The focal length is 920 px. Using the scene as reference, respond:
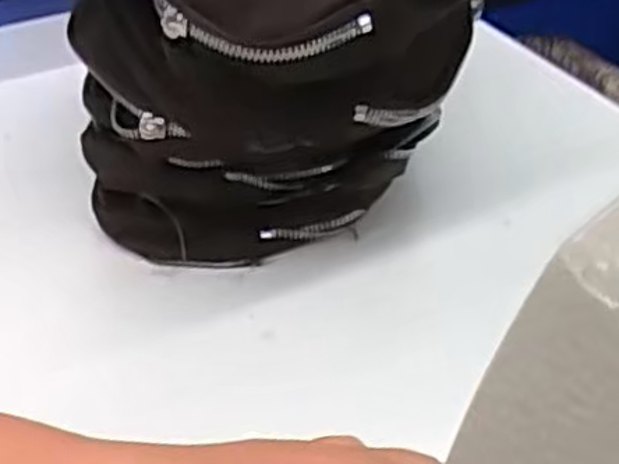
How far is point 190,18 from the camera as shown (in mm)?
366

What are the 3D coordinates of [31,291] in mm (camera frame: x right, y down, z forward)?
(-124, 27, 399)

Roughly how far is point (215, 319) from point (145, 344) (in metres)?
0.032

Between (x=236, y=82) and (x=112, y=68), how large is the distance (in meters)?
0.065

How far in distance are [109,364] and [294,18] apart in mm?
159

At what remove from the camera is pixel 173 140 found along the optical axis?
400 mm

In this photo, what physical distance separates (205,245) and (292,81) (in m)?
0.092

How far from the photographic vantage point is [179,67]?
37.8cm

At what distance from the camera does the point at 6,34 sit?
0.573 metres

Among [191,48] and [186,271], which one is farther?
[186,271]

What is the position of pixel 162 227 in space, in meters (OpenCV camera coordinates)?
(-0.068, -0.002, 0.418)

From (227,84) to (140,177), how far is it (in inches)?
2.79

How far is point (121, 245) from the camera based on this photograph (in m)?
0.417

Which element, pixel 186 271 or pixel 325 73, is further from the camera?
pixel 186 271

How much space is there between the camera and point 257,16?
35.4 cm

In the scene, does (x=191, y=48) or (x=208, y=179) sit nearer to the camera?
(x=191, y=48)

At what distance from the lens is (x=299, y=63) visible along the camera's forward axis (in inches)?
14.40

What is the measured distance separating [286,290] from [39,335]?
109mm

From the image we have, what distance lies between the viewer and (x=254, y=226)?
0.424m

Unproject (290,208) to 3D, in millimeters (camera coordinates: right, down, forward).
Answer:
(-9, -11, 423)

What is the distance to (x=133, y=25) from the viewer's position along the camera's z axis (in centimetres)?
38.5
